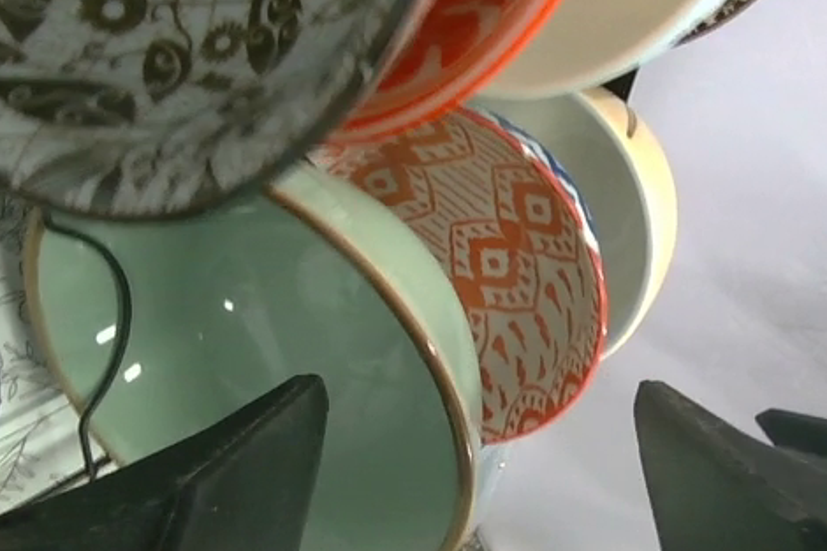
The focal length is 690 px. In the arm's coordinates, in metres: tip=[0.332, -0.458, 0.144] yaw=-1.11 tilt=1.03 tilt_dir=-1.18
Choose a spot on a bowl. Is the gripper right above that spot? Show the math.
Bowl: pixel (219, 340)
Spot straight below the gripper: (188, 238)
Error right in the picture ~ -0.008 m (measured parallel to the ground, though from here the point appears right of the landing spot)
Error up in the picture ~ -0.032 m
Picture right, in the arm's axes = (cos(yaw), sin(yaw)) = (cos(-1.11), sin(-1.11)) = (0.445, -0.896)
Picture up, in the arm's axes = (-sin(yaw), cos(yaw)) = (0.896, 0.445)
Move = error right * picture right + error up * picture up = -0.008 * (0.445, -0.896) + (-0.032) * (0.896, 0.445) = (-0.032, -0.007) m
Goal = tip + move = (0.332, -0.458) + (-0.032, -0.007) = (0.300, -0.465) m
Length of the move = sqrt((-0.032)**2 + (-0.007)**2) = 0.033 m
Lined up (within 0.02 m)? 0.033 >= 0.02, so no
